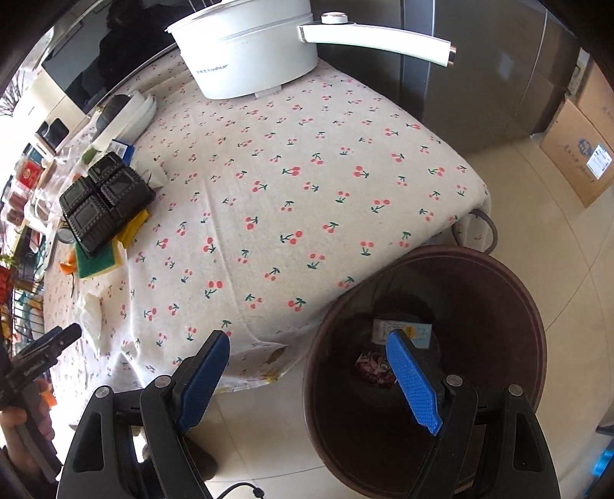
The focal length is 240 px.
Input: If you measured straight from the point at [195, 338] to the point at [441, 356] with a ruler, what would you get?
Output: Around 17.3 inches
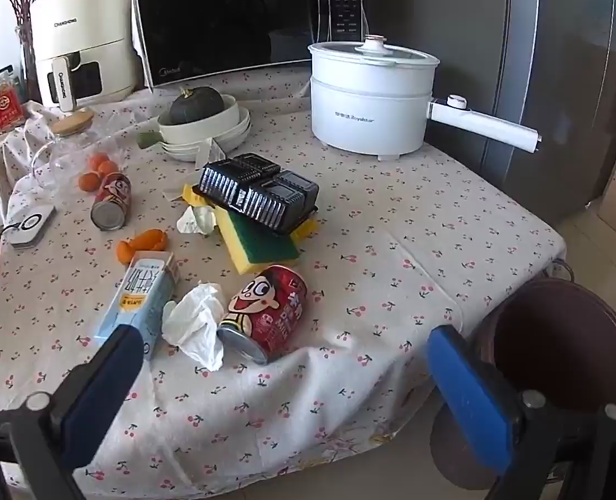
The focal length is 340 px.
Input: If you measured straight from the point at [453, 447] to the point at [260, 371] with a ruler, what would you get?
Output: Around 13.7 inches
